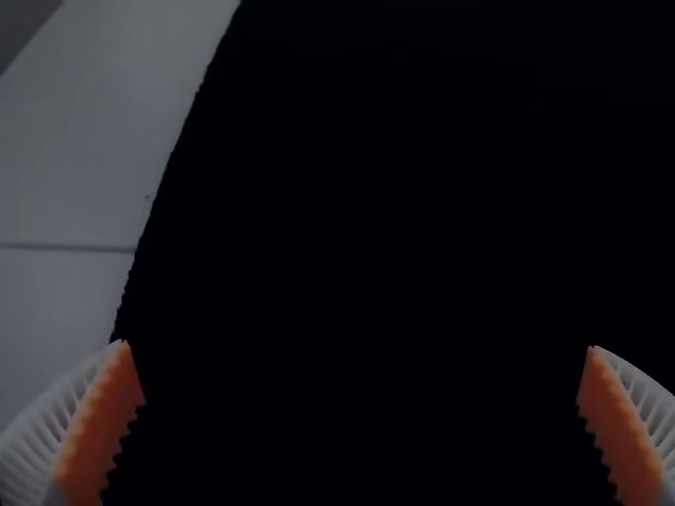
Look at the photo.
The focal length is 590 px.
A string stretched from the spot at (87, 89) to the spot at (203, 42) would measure 111 mm.
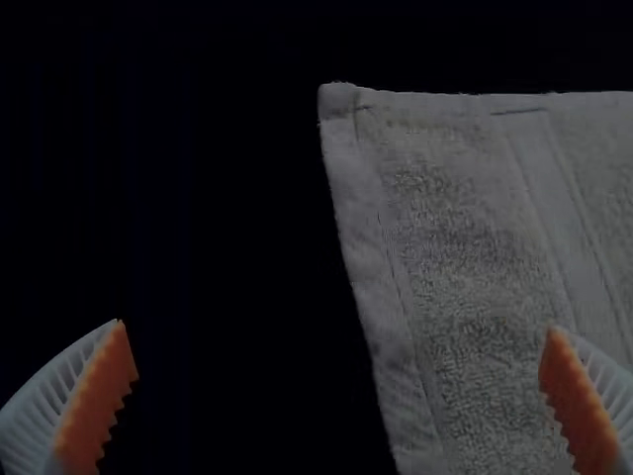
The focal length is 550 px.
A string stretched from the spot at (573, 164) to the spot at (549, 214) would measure 29 mm.
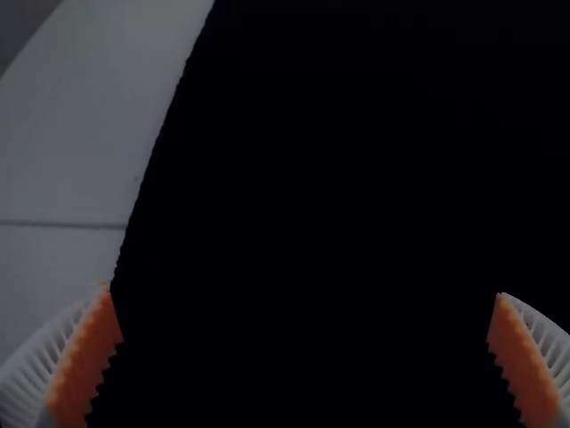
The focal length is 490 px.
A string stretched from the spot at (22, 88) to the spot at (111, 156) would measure 193 mm.
